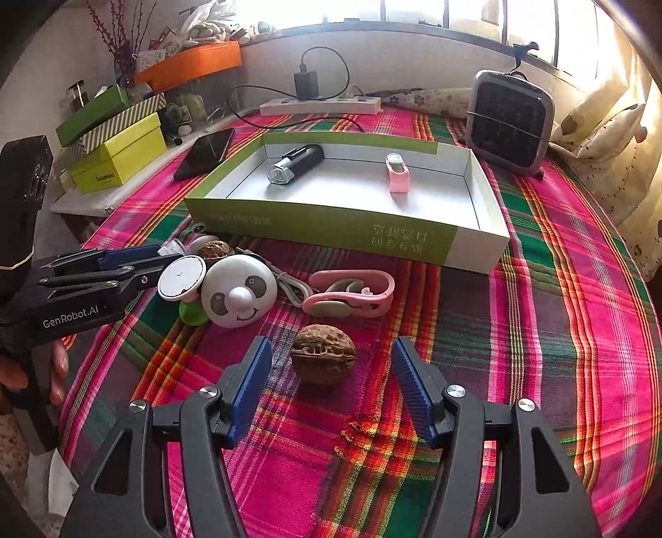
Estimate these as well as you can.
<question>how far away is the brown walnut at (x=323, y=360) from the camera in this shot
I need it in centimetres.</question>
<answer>Roughly 10.8 cm from the viewpoint.</answer>
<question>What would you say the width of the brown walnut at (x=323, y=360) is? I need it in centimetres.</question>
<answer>I'd put it at 3.0 cm.</answer>
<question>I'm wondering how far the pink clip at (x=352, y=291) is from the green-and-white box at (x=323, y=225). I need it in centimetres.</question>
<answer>Best guess: 5.2 cm.</answer>
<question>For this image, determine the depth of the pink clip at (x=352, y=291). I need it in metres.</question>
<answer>0.141 m, roughly.</answer>
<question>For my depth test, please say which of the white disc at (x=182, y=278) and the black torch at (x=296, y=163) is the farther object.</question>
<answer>That's the black torch.</answer>
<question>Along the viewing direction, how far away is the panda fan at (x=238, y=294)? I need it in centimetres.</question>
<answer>13.2 cm, roughly.</answer>
